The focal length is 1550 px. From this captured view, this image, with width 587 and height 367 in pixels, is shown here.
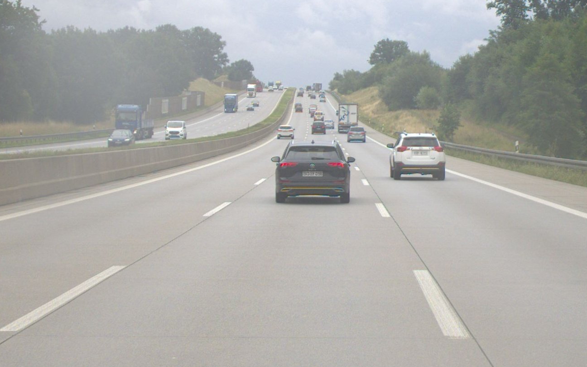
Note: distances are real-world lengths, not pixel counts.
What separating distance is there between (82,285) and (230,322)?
337 cm

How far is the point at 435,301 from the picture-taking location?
1461 cm

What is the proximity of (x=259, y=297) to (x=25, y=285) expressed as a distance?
8.53ft

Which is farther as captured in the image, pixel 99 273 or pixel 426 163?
pixel 426 163

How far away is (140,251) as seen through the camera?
20804 mm

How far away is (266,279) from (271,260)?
8.31 ft

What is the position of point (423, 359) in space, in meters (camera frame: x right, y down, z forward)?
(0.91, 1.23, 10.87)

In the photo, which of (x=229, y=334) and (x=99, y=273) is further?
(x=99, y=273)

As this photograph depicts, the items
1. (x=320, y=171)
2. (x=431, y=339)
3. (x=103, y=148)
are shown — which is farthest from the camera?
(x=103, y=148)

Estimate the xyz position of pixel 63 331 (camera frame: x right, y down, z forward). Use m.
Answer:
(-1.81, 1.16, 12.26)

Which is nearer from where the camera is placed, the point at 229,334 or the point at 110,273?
the point at 229,334

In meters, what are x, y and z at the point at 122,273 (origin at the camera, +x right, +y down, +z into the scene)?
(-1.90, 1.00, 17.31)

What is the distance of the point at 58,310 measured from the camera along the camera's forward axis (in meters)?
13.8

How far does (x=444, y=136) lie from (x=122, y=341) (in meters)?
41.4

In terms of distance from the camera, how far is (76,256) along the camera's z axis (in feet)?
64.8

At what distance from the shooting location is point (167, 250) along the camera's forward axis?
814 inches

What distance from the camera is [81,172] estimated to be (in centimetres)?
4356

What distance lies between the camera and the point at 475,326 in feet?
42.0

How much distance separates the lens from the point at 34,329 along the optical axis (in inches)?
491

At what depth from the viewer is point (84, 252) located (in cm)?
2068

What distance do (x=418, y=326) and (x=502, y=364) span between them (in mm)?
2089

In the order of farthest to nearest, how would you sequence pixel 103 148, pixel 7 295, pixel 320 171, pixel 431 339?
1. pixel 103 148
2. pixel 320 171
3. pixel 7 295
4. pixel 431 339

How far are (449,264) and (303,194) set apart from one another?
14.4 metres
